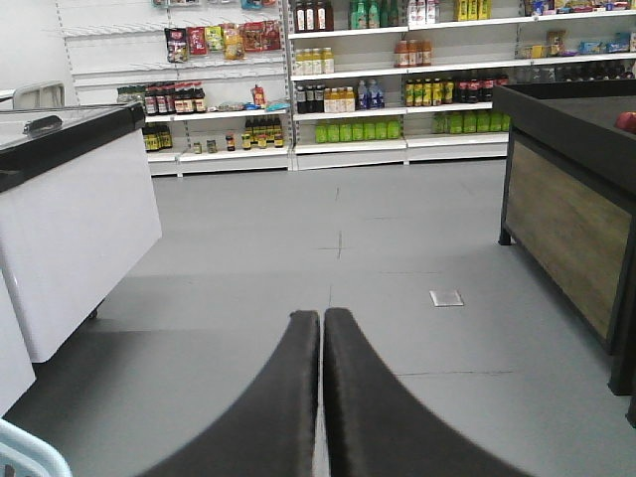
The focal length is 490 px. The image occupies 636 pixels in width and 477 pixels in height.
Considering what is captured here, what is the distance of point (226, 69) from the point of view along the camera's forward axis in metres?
4.09

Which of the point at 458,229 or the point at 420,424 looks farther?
the point at 458,229

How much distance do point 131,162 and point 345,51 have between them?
2729 millimetres

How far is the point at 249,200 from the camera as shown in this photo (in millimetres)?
3339

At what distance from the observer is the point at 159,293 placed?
2.18 metres

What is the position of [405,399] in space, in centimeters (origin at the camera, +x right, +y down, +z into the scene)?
(1.4, 2.9, 7.9)

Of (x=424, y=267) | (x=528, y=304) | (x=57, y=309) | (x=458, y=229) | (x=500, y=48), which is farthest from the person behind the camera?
(x=500, y=48)

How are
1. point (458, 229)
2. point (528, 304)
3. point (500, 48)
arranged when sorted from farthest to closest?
point (500, 48), point (458, 229), point (528, 304)

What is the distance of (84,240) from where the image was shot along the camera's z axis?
1.39 metres

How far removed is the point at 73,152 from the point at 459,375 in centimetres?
130.6

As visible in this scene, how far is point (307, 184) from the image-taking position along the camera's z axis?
359.0 cm

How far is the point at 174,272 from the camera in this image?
236.0 cm

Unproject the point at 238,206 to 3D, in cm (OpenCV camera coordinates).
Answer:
(-51.2, -10.5, 324.3)

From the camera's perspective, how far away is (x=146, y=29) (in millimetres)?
4006

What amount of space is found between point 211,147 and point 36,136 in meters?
2.82

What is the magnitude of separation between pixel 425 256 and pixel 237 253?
3.101ft

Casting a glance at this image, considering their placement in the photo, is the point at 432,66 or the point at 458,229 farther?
the point at 432,66

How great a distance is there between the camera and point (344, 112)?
3.86m

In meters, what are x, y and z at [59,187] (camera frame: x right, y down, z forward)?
(-0.660, -0.089, 1.268)

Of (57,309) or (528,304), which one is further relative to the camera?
(528,304)

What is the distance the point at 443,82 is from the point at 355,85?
695 mm

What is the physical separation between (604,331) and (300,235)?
158.0cm

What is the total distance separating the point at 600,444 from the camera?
4.127 feet
